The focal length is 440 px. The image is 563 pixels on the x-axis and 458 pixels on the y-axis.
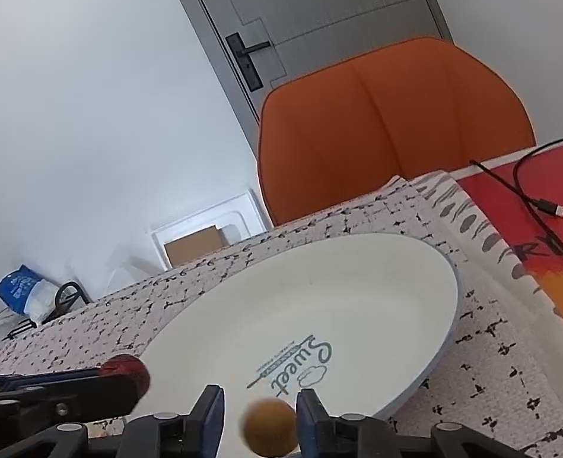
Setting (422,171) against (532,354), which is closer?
(532,354)

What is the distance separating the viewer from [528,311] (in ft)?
0.701

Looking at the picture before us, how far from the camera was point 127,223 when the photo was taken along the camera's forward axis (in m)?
1.848

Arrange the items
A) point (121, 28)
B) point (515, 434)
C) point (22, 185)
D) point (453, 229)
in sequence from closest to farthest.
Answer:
point (515, 434)
point (453, 229)
point (121, 28)
point (22, 185)

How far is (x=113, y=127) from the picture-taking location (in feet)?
5.614

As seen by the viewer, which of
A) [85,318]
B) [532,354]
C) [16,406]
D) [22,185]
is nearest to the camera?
[16,406]

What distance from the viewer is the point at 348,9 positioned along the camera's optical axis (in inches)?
59.68

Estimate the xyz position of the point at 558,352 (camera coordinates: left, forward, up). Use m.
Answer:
(-0.134, 0.176, -0.054)

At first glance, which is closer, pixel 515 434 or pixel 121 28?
pixel 515 434

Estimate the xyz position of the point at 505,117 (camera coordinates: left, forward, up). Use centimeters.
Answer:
(-37.3, 65.9, 19.6)

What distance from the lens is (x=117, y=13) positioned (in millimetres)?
1548

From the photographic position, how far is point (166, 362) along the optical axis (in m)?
0.280

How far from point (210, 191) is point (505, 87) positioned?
51.61 inches

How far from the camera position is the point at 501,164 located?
45.2cm

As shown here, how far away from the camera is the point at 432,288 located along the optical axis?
0.234 metres

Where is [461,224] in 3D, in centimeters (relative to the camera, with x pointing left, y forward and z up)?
(-14.4, 33.5, 0.7)

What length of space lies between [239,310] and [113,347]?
0.161 meters

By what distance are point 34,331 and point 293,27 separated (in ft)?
4.569

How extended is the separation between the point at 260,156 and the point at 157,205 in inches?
47.30

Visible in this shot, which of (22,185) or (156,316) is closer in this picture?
(156,316)

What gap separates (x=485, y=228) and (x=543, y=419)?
0.170 metres

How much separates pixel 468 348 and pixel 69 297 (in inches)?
78.76

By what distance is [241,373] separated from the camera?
10.84 inches
